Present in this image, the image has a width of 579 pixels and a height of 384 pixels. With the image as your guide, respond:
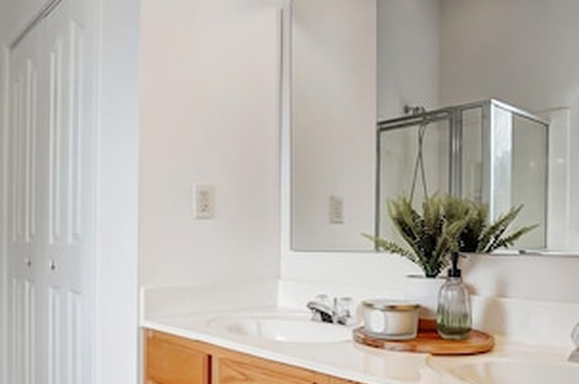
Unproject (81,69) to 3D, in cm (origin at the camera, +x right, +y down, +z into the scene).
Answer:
(-78, -45, 207)

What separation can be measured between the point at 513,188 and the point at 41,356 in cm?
204

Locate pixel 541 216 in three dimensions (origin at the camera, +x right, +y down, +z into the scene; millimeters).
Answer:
(592, 64, 1326)

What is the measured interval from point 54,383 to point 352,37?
179 cm

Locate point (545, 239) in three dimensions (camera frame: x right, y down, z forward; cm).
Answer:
(60, 12, 131)

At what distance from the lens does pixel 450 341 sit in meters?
1.23

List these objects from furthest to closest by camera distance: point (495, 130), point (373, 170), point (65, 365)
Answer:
1. point (65, 365)
2. point (373, 170)
3. point (495, 130)

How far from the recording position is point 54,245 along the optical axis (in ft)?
7.31

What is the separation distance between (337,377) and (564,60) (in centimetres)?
90

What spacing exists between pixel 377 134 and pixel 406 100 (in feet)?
0.44

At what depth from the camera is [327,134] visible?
188cm

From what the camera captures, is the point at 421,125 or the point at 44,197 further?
the point at 44,197

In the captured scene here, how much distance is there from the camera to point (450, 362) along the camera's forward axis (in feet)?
3.65

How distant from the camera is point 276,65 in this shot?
201 centimetres

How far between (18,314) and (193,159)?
1.54 meters

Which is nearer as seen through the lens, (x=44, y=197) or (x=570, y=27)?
(x=570, y=27)

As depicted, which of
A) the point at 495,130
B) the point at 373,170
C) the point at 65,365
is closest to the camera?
the point at 495,130

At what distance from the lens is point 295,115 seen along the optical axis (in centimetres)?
196

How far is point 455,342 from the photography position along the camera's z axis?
1215mm

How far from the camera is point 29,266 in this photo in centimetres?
250

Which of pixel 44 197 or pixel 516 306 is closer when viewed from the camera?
pixel 516 306

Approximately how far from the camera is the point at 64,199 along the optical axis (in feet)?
7.07

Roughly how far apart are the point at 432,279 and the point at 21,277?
2.07 m
